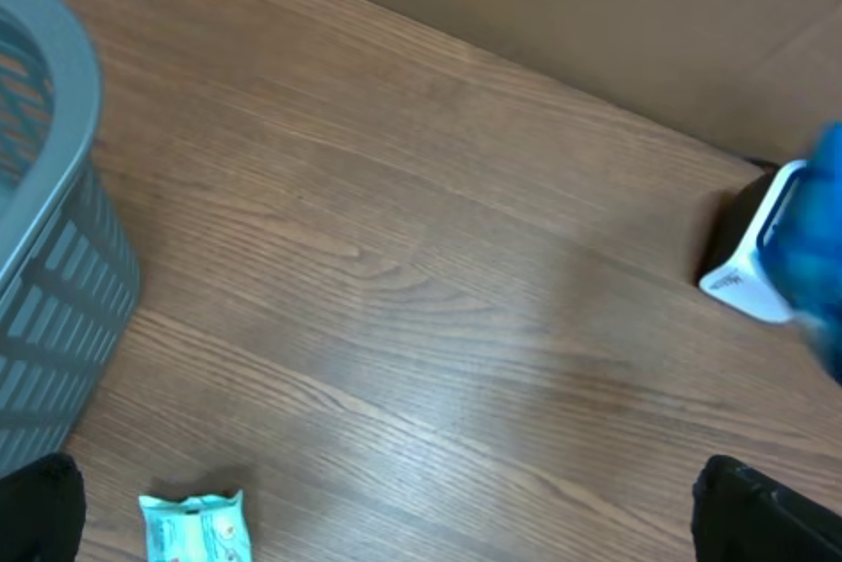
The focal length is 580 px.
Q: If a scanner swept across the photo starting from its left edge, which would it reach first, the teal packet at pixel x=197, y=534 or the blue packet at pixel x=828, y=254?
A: the teal packet
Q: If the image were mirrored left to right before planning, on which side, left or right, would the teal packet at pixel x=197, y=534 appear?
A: right
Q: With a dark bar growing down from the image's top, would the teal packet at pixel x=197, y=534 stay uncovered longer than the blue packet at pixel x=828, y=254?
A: yes
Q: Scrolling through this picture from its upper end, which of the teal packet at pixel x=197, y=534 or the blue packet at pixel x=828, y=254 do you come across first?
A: the blue packet
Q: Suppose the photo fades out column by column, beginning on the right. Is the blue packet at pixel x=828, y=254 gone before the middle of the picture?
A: yes
